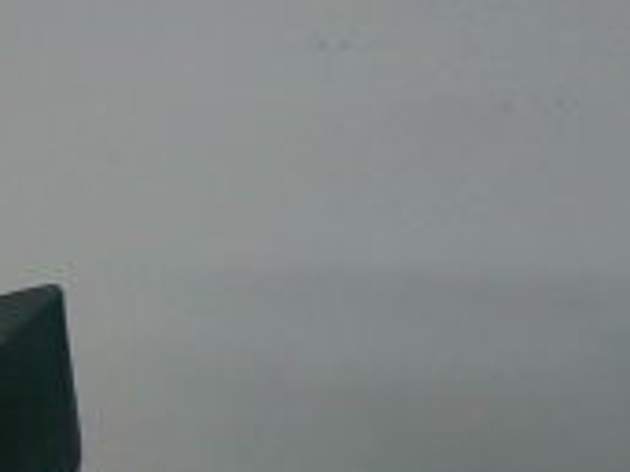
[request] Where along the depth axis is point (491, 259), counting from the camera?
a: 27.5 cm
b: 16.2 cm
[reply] b: 16.2 cm
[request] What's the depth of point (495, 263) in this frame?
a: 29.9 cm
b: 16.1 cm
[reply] b: 16.1 cm
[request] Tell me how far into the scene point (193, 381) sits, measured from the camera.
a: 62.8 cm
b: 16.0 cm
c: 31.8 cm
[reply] b: 16.0 cm
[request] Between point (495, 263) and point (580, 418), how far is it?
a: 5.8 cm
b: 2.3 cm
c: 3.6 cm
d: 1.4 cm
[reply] c: 3.6 cm
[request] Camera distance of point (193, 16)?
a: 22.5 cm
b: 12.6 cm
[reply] a: 22.5 cm
